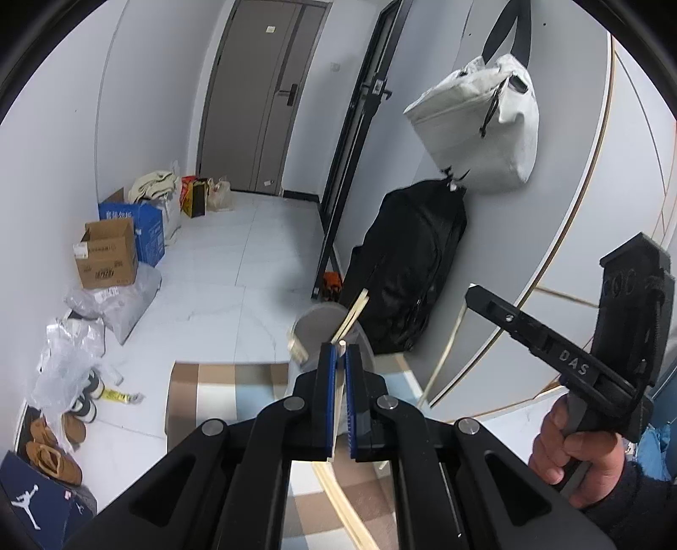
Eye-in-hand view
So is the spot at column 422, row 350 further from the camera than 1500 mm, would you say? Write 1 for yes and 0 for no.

0

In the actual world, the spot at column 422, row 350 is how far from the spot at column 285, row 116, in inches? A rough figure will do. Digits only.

88

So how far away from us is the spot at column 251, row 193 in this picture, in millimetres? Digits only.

2302

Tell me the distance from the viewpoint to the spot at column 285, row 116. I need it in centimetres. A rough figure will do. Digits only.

193

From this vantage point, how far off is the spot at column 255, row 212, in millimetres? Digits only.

1974

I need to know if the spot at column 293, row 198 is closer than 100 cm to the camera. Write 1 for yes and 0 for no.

0

